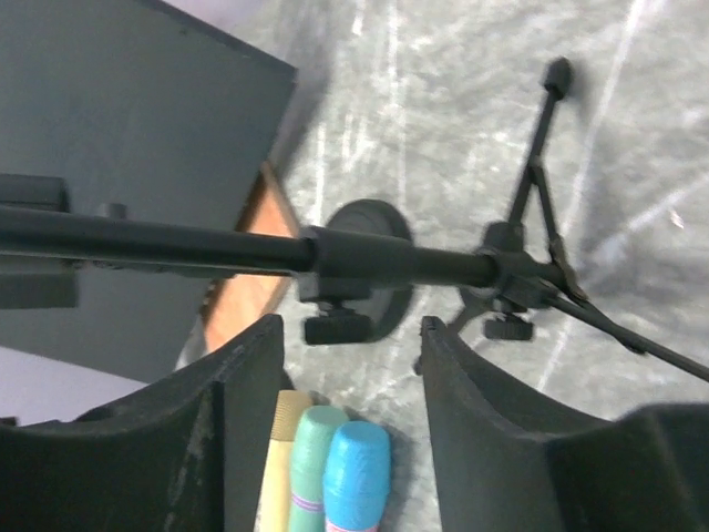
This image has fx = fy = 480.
Q1. Could the gripper sweep through the whole right half of the photo and hit the part of the wooden board @ column 244, row 298?
A1. No

Q2. Does dragging the wooden board @ column 244, row 298 leftward take it away from the middle of the image?
A2. Yes

